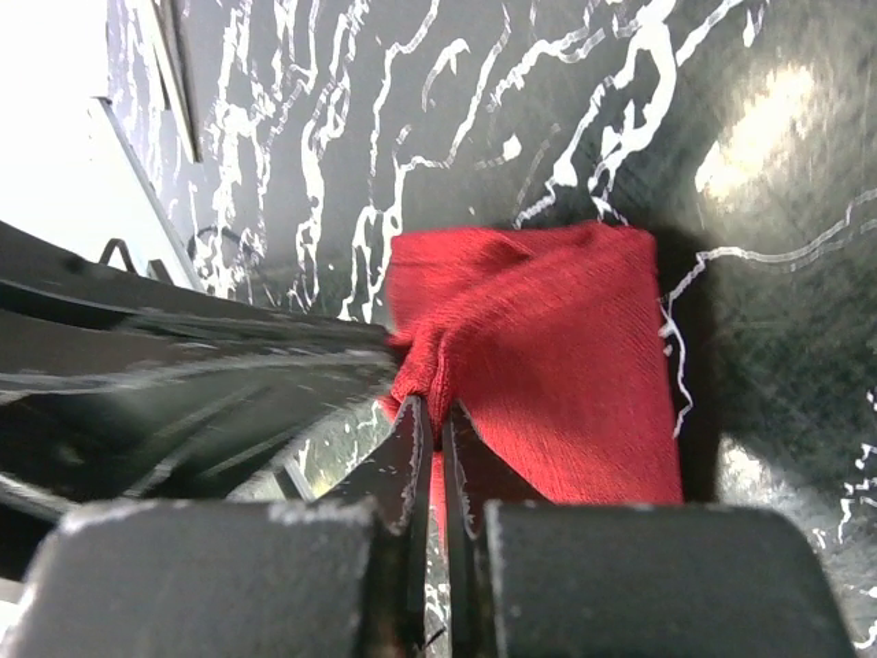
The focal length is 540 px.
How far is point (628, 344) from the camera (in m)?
0.132
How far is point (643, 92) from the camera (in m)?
0.130
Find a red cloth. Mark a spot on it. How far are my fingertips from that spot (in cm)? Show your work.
Where the fingertips would meet: pixel (437, 405), depth ≈ 14.9 cm
Red cloth: pixel (525, 325), depth ≈ 13.2 cm
Forward = object depth - fingertip depth = 13.2 - 14.9 = -1.7 cm
Right of the fingertips ≈ 2.2 cm
Down from the fingertips ≈ -2.2 cm
Total distance = √(forward² + right² + down²) = √((-1.7)² + 2.2² + (-2.2)²) = 3.5 cm
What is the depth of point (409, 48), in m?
0.186
